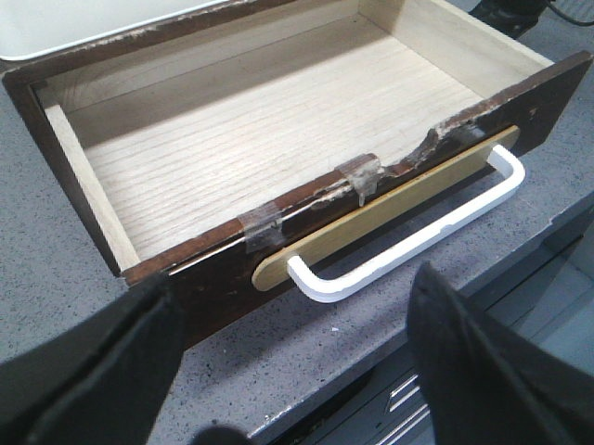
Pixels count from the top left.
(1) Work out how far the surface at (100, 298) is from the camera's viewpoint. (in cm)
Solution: Around 40.1 cm.
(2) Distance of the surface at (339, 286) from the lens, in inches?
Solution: Around 9.1 in.
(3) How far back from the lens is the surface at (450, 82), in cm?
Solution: Around 40.3 cm.
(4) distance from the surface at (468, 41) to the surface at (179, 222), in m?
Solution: Around 0.275 m.
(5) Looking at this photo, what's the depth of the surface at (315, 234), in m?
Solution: Around 0.241 m.
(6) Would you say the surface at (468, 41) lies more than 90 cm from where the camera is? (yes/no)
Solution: No.
